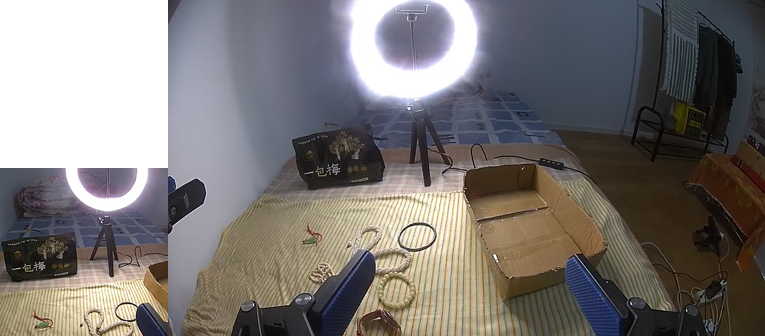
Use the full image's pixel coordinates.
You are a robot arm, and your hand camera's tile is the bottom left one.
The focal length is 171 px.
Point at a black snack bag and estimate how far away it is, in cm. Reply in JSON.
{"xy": [40, 257], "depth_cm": 54.6}
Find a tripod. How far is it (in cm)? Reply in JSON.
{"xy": [107, 233], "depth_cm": 55.5}
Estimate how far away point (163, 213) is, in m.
1.785
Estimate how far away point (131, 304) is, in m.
0.436
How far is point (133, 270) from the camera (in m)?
0.583
